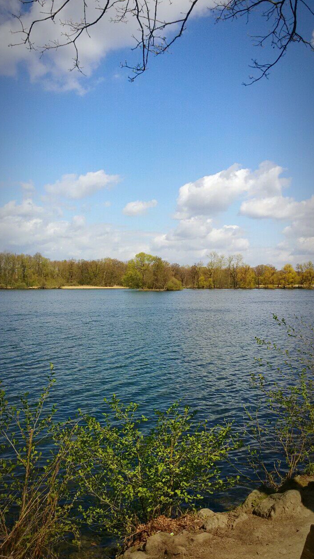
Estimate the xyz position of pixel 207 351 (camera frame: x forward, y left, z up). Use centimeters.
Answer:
(2747, -415, -605)

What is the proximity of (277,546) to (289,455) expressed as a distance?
596 centimetres

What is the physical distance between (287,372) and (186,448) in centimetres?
1543

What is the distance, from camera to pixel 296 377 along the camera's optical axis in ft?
66.0

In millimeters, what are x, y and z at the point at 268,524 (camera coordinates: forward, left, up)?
(6546, -2209, -4842)

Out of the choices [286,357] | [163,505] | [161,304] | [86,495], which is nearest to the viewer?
[163,505]

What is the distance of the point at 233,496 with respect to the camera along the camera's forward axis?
30.6ft

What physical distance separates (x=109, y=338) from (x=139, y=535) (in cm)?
2635

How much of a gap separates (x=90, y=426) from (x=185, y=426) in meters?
2.33

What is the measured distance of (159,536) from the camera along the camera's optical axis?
639 cm

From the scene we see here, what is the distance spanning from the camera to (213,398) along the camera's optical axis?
1659 centimetres

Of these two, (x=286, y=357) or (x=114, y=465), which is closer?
(x=114, y=465)

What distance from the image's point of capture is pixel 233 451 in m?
11.8

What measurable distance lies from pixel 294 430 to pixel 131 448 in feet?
28.9

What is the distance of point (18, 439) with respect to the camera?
12238mm

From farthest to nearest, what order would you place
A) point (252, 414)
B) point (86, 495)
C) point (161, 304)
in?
1. point (161, 304)
2. point (252, 414)
3. point (86, 495)

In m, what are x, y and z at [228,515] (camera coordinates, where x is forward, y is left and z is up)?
(7.08, -1.53, -5.05)

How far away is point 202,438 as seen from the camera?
814cm

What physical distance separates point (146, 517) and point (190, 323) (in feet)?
119

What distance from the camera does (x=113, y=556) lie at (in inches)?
278

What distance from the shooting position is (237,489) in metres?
9.71

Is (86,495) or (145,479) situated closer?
(145,479)

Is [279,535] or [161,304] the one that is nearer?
[279,535]
